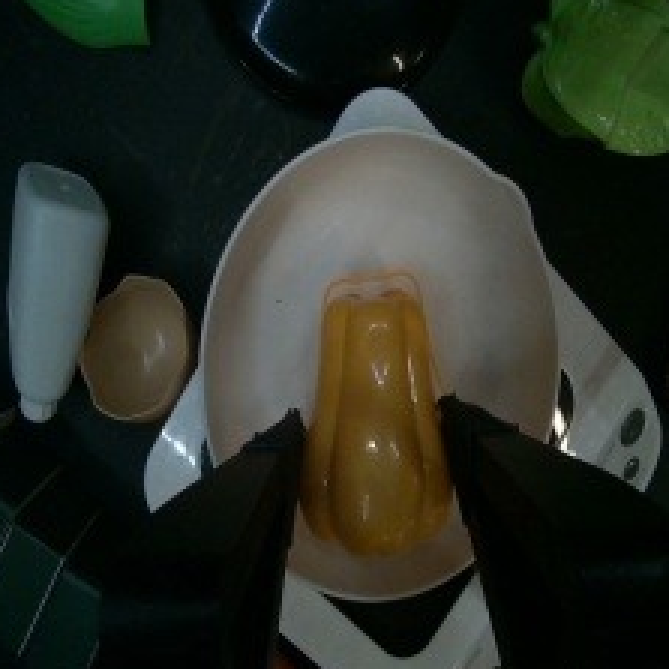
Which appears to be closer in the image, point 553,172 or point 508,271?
point 508,271

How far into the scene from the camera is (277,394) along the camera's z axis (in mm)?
178

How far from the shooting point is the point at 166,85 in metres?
0.197

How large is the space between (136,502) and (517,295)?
179 millimetres

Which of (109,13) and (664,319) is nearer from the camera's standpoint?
(109,13)

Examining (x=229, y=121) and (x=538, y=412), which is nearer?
(x=538, y=412)

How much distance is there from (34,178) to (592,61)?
20.3 cm

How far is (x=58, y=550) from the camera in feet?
0.595

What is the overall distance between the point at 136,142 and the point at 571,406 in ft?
0.659

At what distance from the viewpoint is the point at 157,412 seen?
0.179 m

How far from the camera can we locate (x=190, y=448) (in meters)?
0.181

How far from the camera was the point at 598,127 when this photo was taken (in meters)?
0.179

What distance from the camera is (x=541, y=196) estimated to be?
21.2cm

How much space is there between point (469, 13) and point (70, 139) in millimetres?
171

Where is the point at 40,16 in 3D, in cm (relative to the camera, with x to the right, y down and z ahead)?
(-11.7, -9.5, 19.1)

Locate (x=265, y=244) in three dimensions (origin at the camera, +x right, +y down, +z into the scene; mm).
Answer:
(-23, -23, 160)

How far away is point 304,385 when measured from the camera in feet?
0.592
